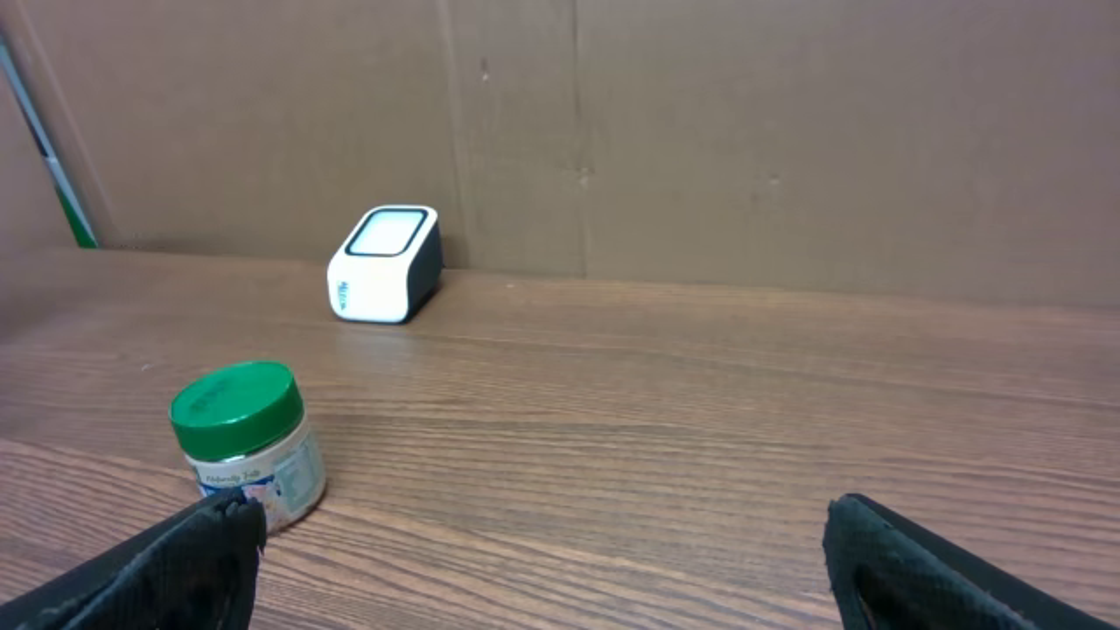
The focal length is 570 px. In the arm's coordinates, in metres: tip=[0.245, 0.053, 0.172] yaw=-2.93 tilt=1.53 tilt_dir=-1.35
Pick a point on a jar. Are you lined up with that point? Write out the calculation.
Jar: at (238, 422)
Going straight down, the gripper lands: below the image
Offset right in the image ≈ -0.174 m
Offset up in the image ≈ 0.168 m
Image right, in the arm's axes = (cos(yaw), sin(yaw)) = (cos(-2.93), sin(-2.93)) = (-0.978, -0.210)
Image up, in the arm's axes = (-sin(yaw), cos(yaw)) = (0.210, -0.978)
Move = offset right × image right + offset up × image up = -0.174 × (-0.978, -0.210) + 0.168 × (0.210, -0.978) = (0.205, -0.128) m
New position = tip + move = (0.245, 0.053) + (0.205, -0.128) = (0.450, -0.075) m
Length of the move = √(0.205² + (-0.128)²) = 0.242 m
Lined up (within 0.02 m)? 0.242 ≥ 0.02, so no
